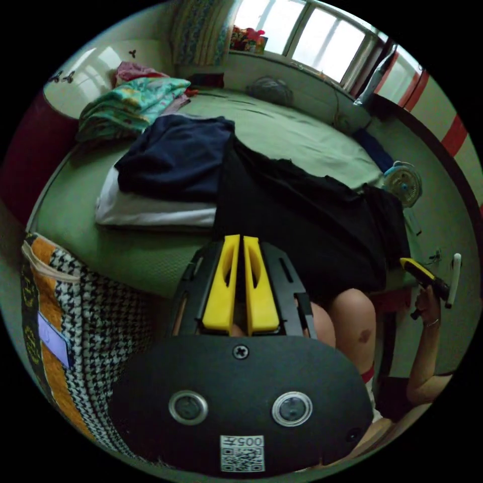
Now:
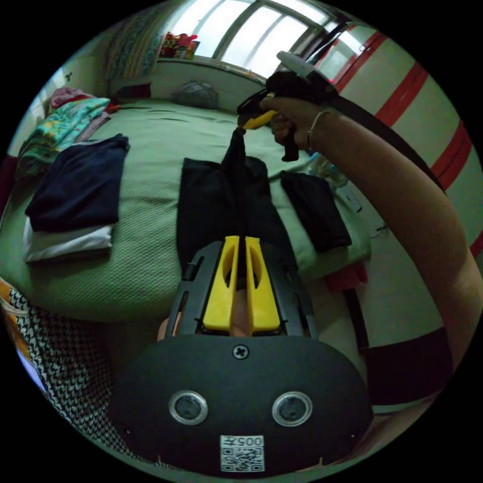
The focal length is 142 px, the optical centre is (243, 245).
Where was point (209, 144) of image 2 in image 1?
[301, 144]
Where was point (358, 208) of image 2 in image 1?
[418, 231]
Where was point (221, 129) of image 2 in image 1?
[303, 129]
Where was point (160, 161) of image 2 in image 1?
[265, 152]
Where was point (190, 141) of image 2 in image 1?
[284, 138]
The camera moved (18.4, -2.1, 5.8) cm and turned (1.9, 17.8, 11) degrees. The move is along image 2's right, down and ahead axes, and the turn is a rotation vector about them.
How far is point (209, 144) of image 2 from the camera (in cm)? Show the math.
Same point in image 1: (301, 144)
Lens distortion: too large to triangulate
Depth by eye ≈ 63.8 cm
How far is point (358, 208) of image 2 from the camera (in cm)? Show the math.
Same point in image 1: (418, 231)
Lens distortion: too large to triangulate
Depth by eye ≈ 123.7 cm
